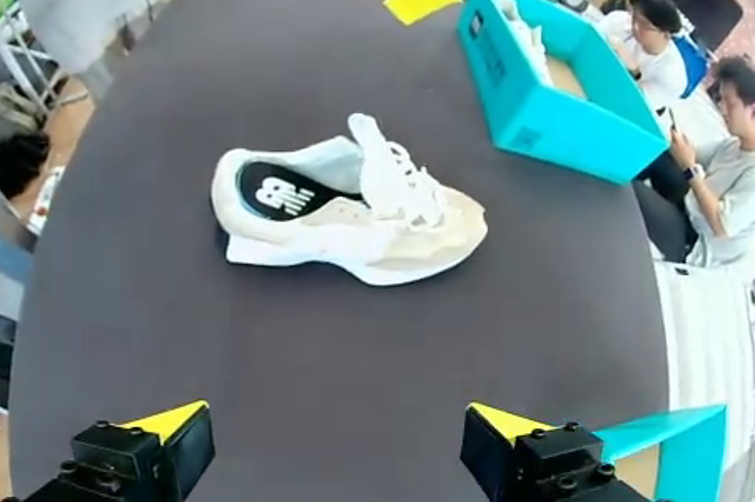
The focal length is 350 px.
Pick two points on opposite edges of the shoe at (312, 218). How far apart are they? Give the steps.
Physical span ≈ 21.7 cm
Opposite edges: (228, 244), (436, 182)
Span in the image = √((436 - 228)² + (244 - 182)²) = 217 px
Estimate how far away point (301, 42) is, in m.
0.504
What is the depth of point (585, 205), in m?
0.449
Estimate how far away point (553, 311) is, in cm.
38.8
